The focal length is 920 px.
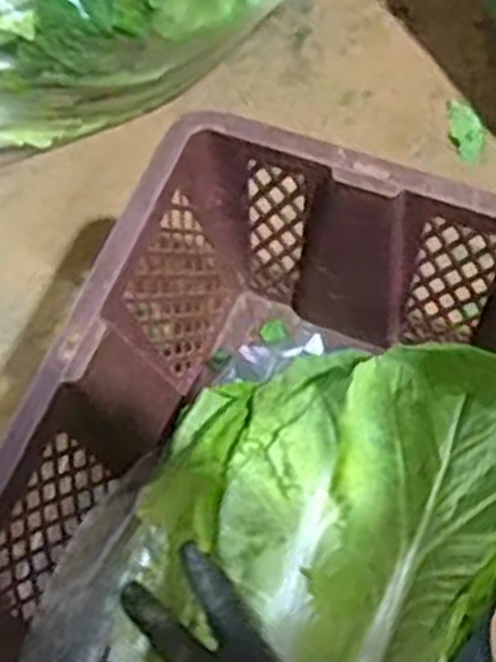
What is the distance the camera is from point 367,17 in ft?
2.78

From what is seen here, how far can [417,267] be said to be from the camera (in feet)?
1.78

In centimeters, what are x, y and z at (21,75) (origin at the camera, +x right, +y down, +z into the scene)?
(-16.2, -18.5, 69.6)

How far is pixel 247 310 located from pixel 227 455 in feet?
0.51

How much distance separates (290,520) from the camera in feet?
1.50

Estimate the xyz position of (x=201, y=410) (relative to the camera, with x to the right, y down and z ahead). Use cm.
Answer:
(-2.6, 4.6, 52.8)

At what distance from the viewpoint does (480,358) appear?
465mm

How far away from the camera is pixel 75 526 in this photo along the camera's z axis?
1.681ft

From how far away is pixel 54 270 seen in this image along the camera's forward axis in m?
0.77

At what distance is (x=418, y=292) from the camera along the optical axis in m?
0.56

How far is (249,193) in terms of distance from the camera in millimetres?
548

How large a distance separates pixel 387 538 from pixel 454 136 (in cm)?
43.8

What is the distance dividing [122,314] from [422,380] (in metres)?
0.16

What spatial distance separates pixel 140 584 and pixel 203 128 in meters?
0.25

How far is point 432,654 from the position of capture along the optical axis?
17.03 inches

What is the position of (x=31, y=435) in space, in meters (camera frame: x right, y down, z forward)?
(-0.104, 0.052, 0.459)

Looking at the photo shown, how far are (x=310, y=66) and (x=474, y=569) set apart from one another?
52.2 centimetres
